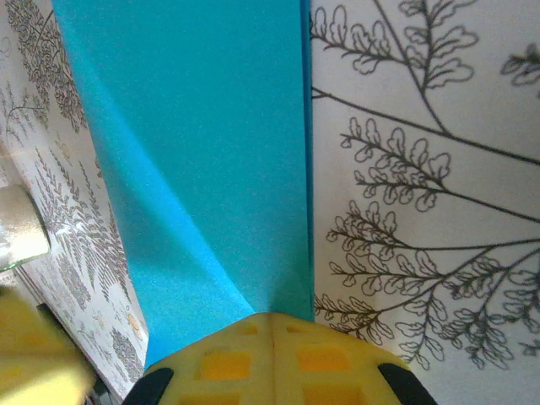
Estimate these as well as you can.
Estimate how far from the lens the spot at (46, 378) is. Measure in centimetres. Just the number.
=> 8.4
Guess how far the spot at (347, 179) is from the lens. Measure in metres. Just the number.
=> 0.061
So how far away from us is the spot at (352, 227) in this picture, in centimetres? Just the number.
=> 6.4
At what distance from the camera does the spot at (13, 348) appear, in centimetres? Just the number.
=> 8.8
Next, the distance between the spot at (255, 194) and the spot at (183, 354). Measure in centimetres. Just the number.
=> 3.7
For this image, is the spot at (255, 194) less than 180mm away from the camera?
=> Yes
